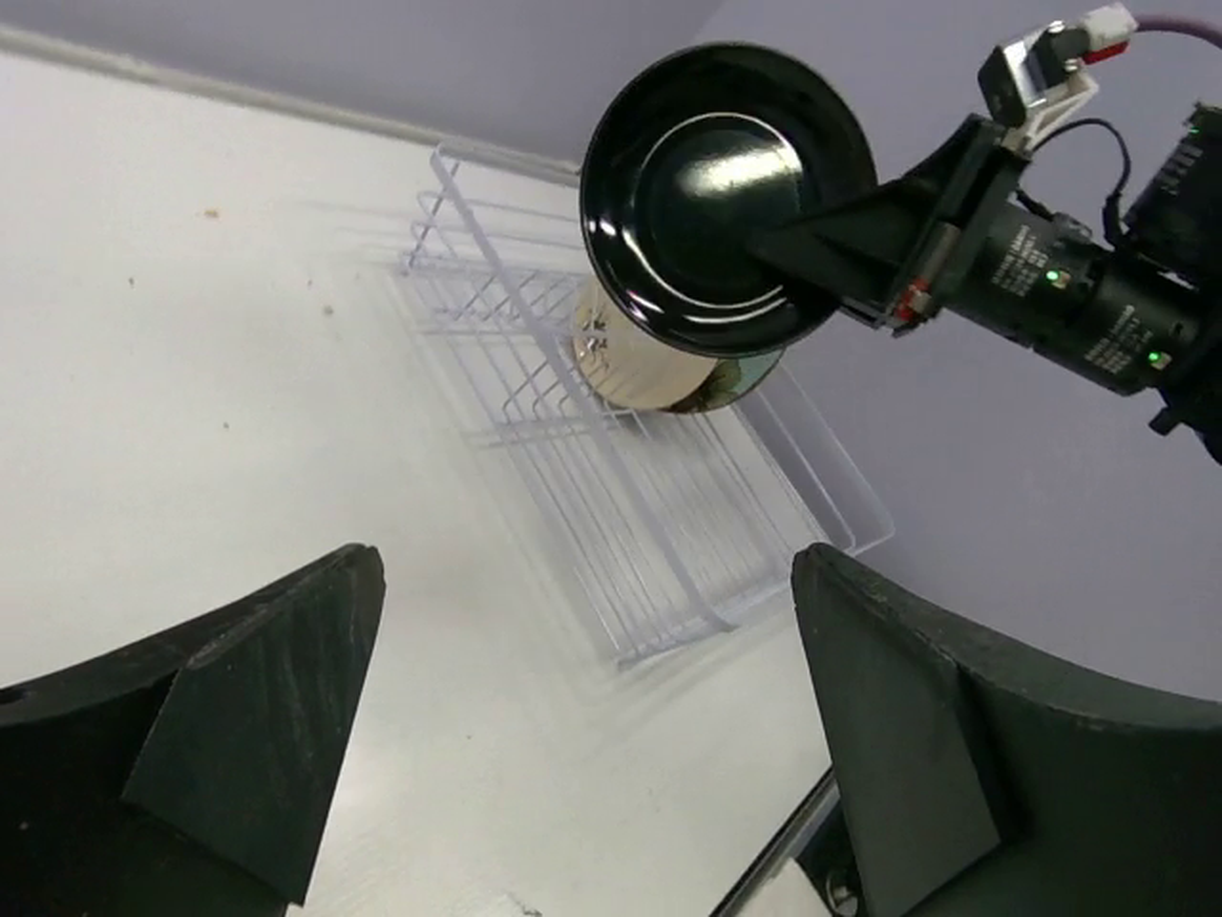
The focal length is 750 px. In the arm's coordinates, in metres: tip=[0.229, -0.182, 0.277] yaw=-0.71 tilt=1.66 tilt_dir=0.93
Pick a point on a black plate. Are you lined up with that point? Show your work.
Black plate: pixel (724, 191)
Where the gripper would land if lowered straight down: (207, 887)
Offset right in the image: about 0.075 m
Offset up in the image: about 0.265 m
Image right, in the arm's axes = (cos(yaw), sin(yaw)) = (cos(-0.71), sin(-0.71)) = (0.758, -0.652)
Image up, in the arm's axes = (-sin(yaw), cos(yaw)) = (0.652, 0.758)
Move = offset right * image right + offset up * image up = 0.075 * (0.758, -0.652) + 0.265 * (0.652, 0.758) = (0.230, 0.152) m
Goal = tip + move = (0.229, -0.182) + (0.230, 0.152) = (0.459, -0.030) m
Length of the move = sqrt(0.230^2 + 0.152^2) = 0.276 m
Lined up (within 0.02 m)? 0.276 >= 0.02, so no
